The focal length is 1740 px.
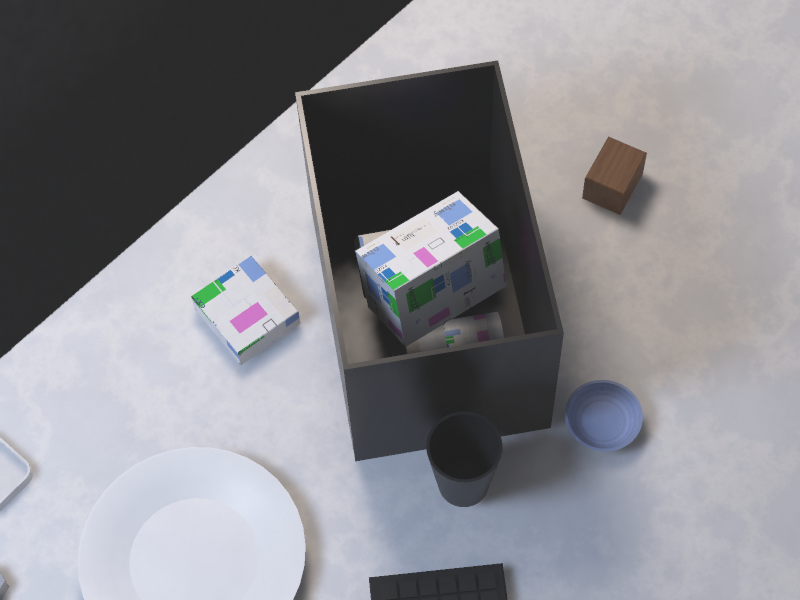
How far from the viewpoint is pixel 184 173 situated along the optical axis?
2.259m

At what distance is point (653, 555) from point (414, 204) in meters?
0.458

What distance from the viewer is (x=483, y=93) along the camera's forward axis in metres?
1.737

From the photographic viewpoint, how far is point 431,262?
63.25 inches

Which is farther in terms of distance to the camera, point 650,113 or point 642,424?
point 650,113

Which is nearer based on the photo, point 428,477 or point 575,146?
point 428,477

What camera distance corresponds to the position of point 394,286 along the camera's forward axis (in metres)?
1.593

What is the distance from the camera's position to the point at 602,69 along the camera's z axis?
1955mm

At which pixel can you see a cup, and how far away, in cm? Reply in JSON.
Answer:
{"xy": [464, 456], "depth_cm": 173.4}

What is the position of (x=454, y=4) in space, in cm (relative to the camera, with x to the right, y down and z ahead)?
(6.2, -33.9, 200.0)

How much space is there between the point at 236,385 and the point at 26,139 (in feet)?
1.282

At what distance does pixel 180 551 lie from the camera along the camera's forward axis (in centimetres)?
170.5

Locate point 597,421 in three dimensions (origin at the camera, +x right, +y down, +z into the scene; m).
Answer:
(0.199, 0.122, 1.757)

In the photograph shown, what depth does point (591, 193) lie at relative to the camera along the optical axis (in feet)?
6.102

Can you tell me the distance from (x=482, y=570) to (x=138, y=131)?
0.743m

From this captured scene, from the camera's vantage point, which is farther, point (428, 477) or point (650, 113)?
point (650, 113)

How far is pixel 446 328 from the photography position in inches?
69.33

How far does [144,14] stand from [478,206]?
1.437ft
